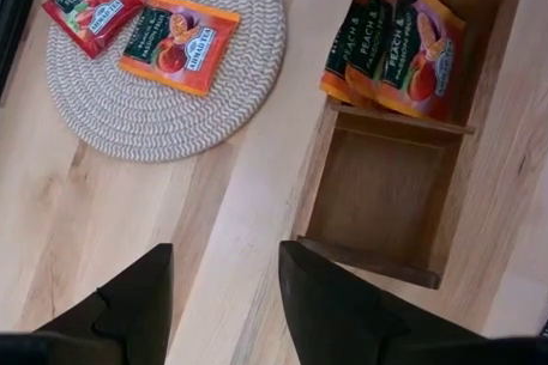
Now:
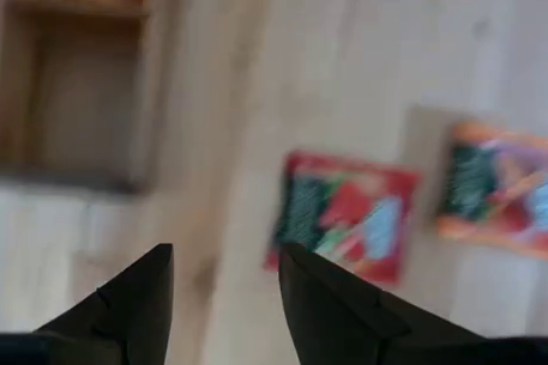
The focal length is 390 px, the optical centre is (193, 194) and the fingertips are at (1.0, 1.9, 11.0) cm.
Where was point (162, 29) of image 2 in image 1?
[473, 143]
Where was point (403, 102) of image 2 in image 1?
out of view
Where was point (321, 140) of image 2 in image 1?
out of view
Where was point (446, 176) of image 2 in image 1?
out of view
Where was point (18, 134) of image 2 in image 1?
[327, 213]
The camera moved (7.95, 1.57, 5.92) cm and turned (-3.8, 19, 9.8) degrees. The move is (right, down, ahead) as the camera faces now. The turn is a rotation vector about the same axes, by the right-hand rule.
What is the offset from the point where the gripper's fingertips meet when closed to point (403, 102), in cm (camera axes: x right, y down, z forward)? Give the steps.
Same point in image 1: out of view, so can't triangulate
Estimated depth ≈ 21.6 cm
Right of the camera ≈ 11.8 cm
Down from the camera ≈ -5.2 cm
From the fingertips = (right, down, depth) − fingertips = (11.8, -5.2, 21.6) − (1.0, 1.9, 11.0) = (10.8, -7.1, 10.6) cm
Would closing now pinch that exact spot? no
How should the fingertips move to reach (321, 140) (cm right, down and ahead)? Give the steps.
Same point in image 1: out of view, so can't triangulate
Estimated depth ≈ 21.6 cm
Right of the camera = (x − centre x) × depth / focal length = (321 − 193) × 21.6 / 390 = 7.1 cm
Down from the camera = (y − centre y) × depth / focal length = (140 − 194) × 21.6 / 390 = -3.0 cm
From the fingertips = (right, down, depth) − fingertips = (7.1, -3.0, 21.6) − (1.0, 1.9, 11.0) = (6.1, -4.9, 10.6) cm
Would closing now pinch that exact spot? no
